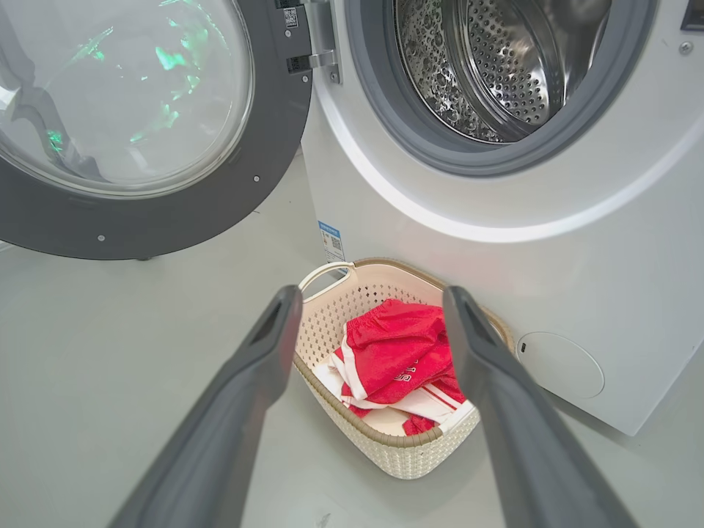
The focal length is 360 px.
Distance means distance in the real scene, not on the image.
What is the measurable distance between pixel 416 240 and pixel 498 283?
0.11 meters

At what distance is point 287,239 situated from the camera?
0.89 metres

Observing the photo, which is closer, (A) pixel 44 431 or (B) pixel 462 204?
(B) pixel 462 204

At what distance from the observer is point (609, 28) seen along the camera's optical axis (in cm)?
26.0

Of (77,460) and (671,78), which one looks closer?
(671,78)

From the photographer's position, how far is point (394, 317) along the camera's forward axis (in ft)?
1.52

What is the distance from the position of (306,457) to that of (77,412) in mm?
373

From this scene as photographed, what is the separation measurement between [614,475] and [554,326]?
16.9 centimetres

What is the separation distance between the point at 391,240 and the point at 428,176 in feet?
0.34

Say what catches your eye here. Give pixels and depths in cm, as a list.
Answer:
- clothes (395, 359): 41.5 cm
- bare steel drum (498, 67): 37.0 cm
- washing machine (549, 221): 35.2 cm

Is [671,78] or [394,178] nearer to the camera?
[671,78]

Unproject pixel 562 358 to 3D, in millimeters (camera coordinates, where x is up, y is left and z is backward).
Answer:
(-109, -241, -398)

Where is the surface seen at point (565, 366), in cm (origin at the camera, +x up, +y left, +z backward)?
(-11.8, -24.6, -40.0)

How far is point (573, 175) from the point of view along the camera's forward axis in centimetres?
32.7

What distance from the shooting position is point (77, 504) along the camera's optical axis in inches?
15.87

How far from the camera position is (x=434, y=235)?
439 millimetres

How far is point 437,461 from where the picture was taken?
34.6 cm

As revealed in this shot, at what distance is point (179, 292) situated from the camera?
2.479 feet
